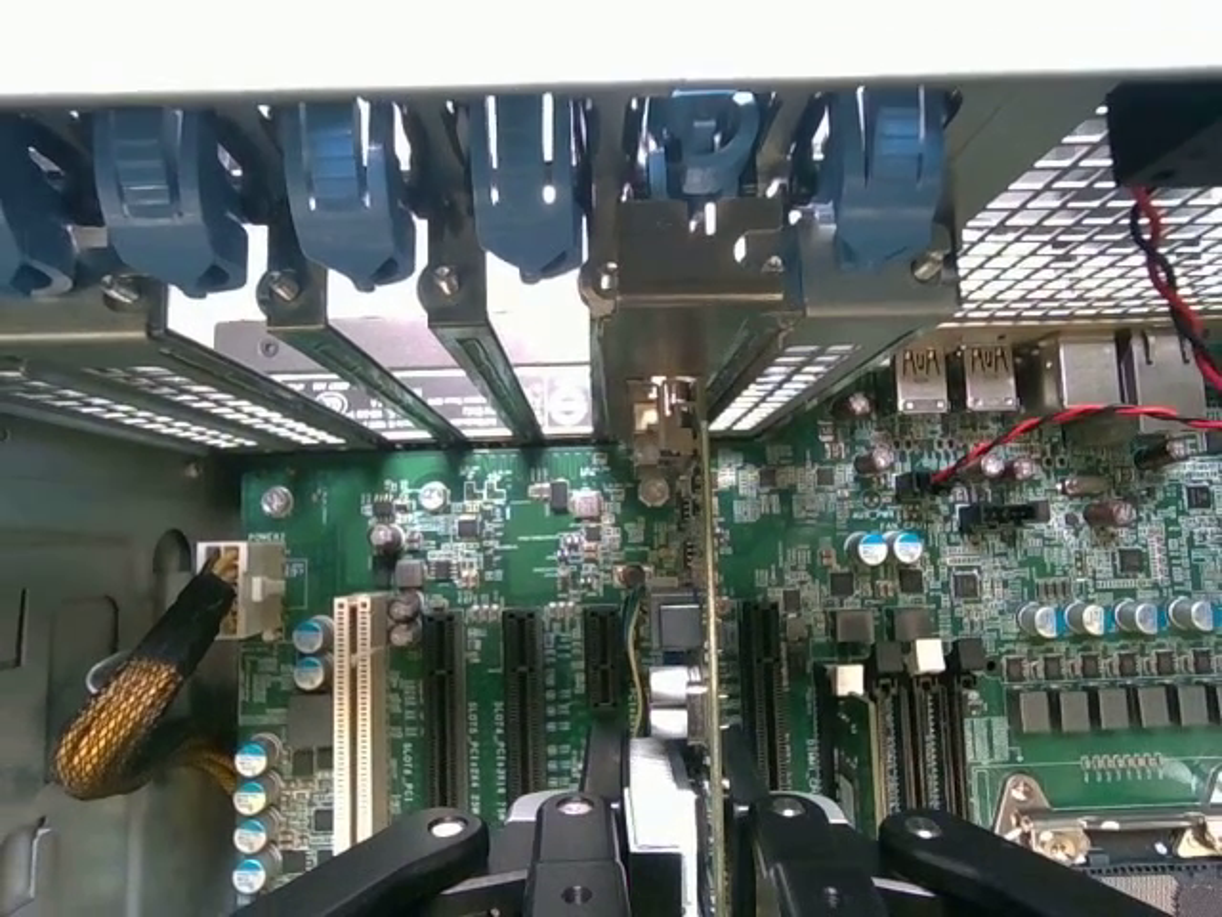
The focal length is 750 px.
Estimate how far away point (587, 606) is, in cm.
19.8
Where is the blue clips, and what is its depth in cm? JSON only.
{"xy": [527, 180], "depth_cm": 8.1}
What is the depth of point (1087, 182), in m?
0.107
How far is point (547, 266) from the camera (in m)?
0.089
